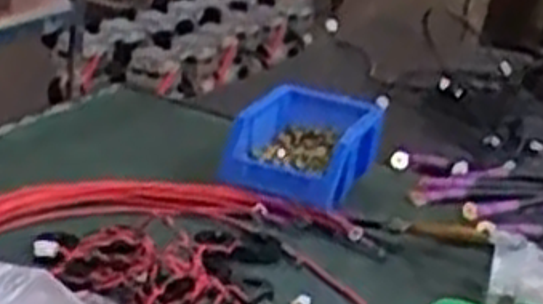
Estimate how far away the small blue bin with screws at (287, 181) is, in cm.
110.5
